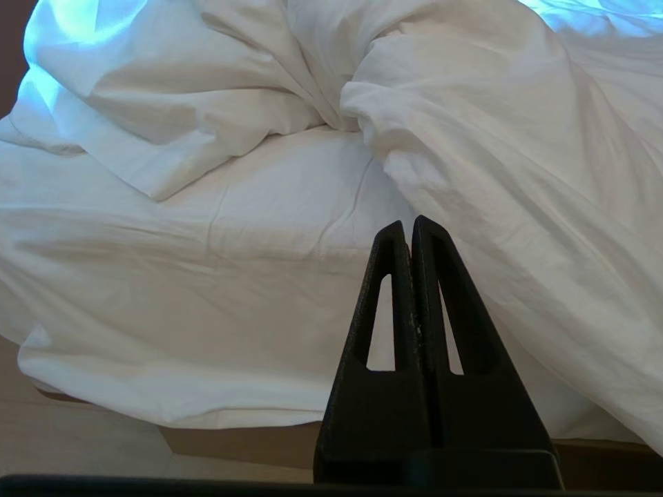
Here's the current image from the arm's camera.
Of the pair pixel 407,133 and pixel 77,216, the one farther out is pixel 77,216.
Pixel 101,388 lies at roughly 47.5 centimetres from the camera.
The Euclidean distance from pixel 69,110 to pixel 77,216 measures 12.4 centimetres.
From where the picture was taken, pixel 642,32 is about 45.0 centimetres away.
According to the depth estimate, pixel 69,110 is 47.1 centimetres from the camera.
